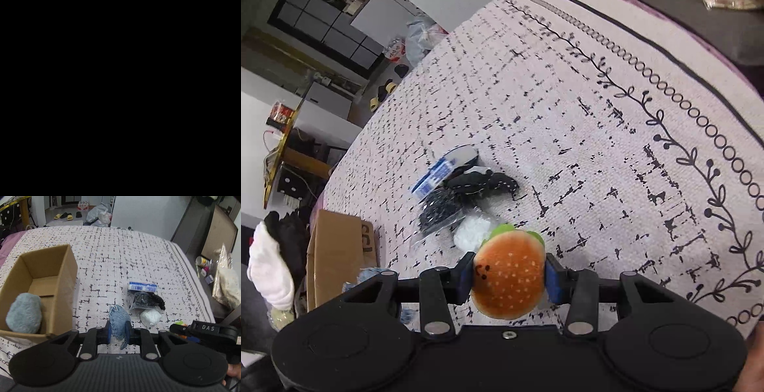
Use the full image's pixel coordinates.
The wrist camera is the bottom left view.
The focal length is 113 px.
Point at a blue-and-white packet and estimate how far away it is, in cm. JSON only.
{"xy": [142, 287], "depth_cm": 27.2}
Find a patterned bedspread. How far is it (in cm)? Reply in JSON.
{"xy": [120, 256], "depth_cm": 38.5}
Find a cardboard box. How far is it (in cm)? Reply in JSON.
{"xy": [66, 280], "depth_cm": 18.3}
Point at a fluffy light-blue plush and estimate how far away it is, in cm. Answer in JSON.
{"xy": [24, 313], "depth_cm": 13.6}
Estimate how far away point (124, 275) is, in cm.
34.3
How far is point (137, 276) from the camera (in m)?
0.346
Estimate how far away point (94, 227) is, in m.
0.481
